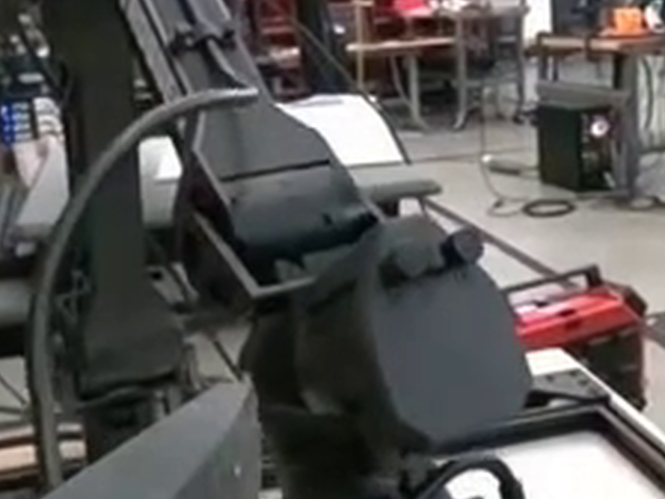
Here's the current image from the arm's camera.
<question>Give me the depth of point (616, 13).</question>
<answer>approx. 5.44 meters</answer>
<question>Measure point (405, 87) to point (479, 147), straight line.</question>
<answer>approx. 0.59 meters</answer>
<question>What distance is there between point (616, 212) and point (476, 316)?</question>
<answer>approx. 5.12 meters</answer>
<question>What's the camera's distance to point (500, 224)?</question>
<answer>approx. 5.12 meters</answer>
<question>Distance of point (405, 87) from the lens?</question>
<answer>approx. 5.97 meters</answer>
